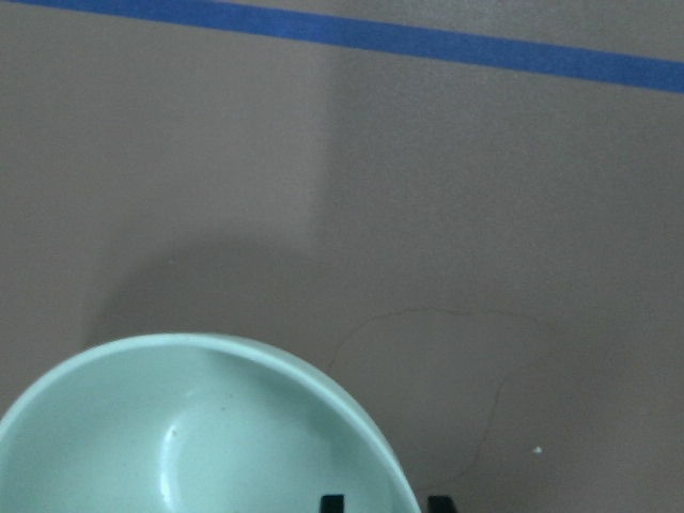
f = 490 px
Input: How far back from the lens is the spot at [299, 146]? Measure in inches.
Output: 7.2 inches
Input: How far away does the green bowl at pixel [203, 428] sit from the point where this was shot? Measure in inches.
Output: 7.3 inches
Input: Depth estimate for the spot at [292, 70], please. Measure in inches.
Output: 7.1 inches
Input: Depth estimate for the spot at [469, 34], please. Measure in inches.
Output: 6.8 inches
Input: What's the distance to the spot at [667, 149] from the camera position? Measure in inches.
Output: 6.6 inches
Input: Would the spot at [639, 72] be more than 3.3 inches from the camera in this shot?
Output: Yes
